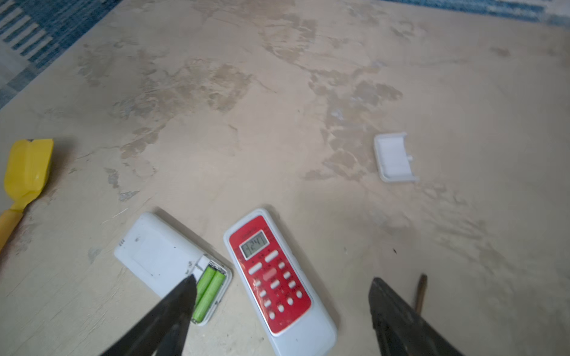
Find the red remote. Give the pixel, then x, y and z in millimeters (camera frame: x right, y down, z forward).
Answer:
(271, 273), at (-13, 84, 193)

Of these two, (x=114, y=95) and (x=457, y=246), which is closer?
(x=457, y=246)

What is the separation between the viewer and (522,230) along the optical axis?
7.85 inches

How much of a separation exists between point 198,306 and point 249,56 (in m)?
0.338

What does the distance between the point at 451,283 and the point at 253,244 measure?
0.188 metres

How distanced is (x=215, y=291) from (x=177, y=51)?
0.382m

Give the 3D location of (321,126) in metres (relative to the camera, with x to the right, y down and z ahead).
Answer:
(0.048, -0.064, 0.270)

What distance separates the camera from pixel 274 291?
18.8cm

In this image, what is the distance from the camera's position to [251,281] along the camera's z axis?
0.194m

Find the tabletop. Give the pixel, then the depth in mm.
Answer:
(278, 91), 302 mm

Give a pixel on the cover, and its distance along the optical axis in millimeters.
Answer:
(394, 158), 236 millimeters

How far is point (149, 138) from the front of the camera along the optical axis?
0.974 ft

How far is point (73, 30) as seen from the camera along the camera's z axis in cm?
47.1

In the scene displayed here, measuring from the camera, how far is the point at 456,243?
201 millimetres

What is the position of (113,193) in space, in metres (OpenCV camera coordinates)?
(-0.229, 0.020, 0.269)

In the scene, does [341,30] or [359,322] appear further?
[341,30]

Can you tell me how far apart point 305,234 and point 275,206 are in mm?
44

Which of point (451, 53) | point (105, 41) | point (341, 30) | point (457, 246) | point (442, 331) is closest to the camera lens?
point (442, 331)

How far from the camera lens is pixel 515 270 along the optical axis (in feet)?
0.617

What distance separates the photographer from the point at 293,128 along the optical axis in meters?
0.274
